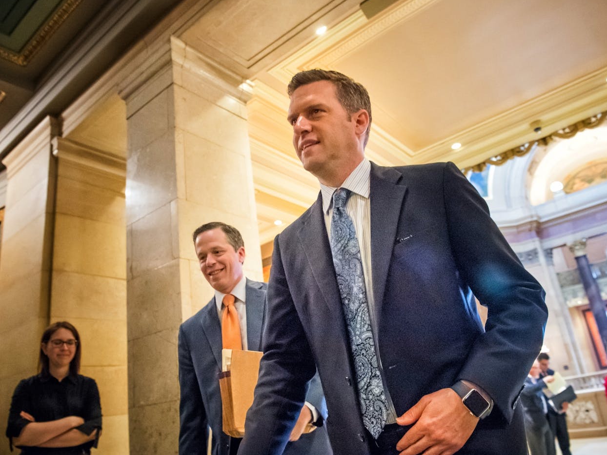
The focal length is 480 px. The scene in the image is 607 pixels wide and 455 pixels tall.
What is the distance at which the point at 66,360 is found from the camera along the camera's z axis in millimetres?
3354

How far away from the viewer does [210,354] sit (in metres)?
2.25

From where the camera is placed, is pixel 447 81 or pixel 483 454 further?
pixel 447 81

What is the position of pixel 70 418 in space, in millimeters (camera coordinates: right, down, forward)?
(-1486, 1220, 3060)

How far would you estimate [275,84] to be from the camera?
5889 mm

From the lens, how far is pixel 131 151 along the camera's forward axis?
4395 millimetres

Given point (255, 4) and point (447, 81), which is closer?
point (255, 4)

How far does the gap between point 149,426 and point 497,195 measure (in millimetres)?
20065

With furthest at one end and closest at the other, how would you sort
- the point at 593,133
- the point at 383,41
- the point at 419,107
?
the point at 593,133 > the point at 419,107 > the point at 383,41

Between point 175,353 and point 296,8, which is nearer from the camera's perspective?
point 175,353

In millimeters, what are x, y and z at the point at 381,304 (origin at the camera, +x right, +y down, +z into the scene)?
(178, 175, 1083)

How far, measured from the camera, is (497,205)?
2077 centimetres

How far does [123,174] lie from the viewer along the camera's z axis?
6176mm

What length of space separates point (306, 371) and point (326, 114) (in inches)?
29.4

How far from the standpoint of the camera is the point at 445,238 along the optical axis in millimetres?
1124

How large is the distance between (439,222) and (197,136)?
3.30m

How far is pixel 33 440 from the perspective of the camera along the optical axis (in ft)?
9.70

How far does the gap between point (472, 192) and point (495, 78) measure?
19.8 feet

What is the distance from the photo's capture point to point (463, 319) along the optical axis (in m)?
1.07

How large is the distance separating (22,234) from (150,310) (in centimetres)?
301

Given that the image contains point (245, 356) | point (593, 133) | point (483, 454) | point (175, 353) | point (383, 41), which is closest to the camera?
point (483, 454)

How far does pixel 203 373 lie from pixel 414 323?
1.46m

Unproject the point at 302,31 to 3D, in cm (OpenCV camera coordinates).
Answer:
(-1, -179, 434)
